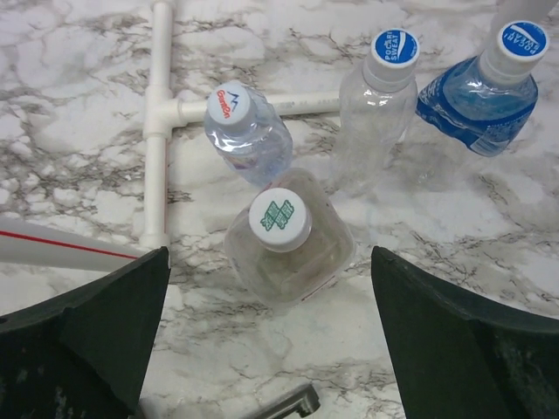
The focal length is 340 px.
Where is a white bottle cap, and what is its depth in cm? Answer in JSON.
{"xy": [507, 61], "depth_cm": 20.4}
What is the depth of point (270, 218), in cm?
16.8
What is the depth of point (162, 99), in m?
0.416
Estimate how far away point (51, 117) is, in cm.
46.0
